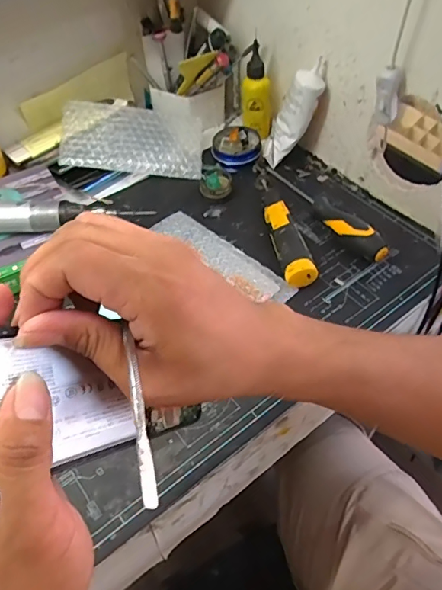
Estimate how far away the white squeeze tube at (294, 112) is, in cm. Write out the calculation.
Endpoints: (321, 56), (270, 167)
True size ≈ 14.5 cm
Apparent size = √((321 - 270)² + (167 - 56)²) = 122 px
Focal length ≈ 470 px
Depth = focal length · true size / apparent size = 470 · 14.5 / 122 = 55.9 cm
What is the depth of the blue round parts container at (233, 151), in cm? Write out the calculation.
Endpoints: (211, 149), (261, 149)
True size ≈ 6.5 cm
Apparent size = 261 - 211 = 50 px
Depth = focal length · true size / apparent size = 470 · 6.5 / 50 = 61.1 cm
